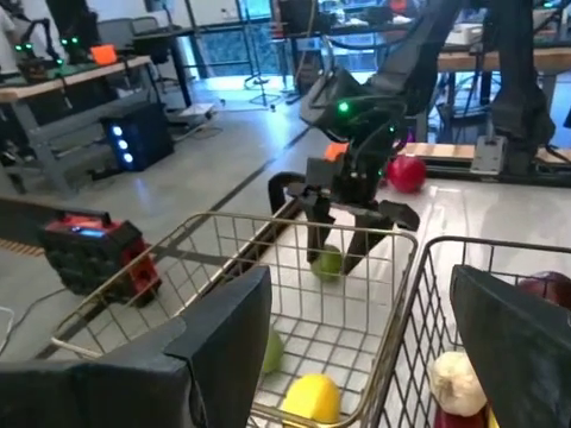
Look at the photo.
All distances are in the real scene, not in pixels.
Operator: Now find how far the spot at (x=237, y=80) is from the spot at (x=562, y=383). Roughly is fine.
Robot: Roughly 18 feet.
Operator: what depth is the spot at (x=110, y=31) at
Roughly is fine.
Robot: Somewhere near 12 feet.
Operator: depth of the spot at (x=214, y=85)
Roughly is fine.
Robot: About 17 feet.
Operator: camera to the spot at (x=63, y=130) distance pls
Roughly is fine.
Robot: Looks like 10 feet.
Operator: Checking: how far is the spot at (x=246, y=85) from the spot at (x=110, y=31)? Roughly is fine.
Robot: Estimated: 6 feet.
Operator: Taking 20 feet as the threshold, is the spot at (x=246, y=85) beyond it from the camera?
Robot: no
Operator: Give me the depth of the spot at (x=237, y=80). Roughly is fine.
Robot: About 17 feet from the camera.
